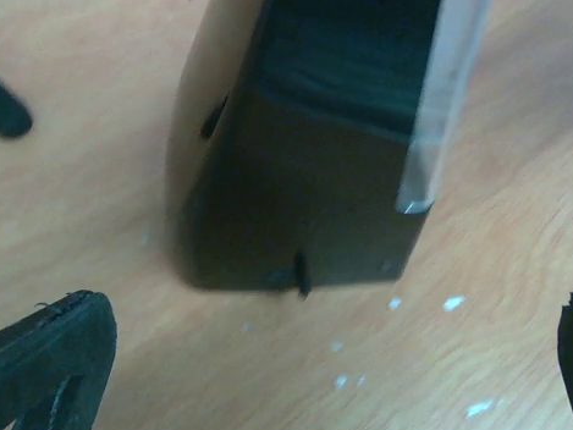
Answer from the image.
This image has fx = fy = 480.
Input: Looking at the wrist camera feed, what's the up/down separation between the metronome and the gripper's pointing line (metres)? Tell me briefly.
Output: Looks like 0.032 metres up.
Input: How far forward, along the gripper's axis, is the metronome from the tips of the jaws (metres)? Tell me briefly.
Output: About 0.056 metres, forward only.
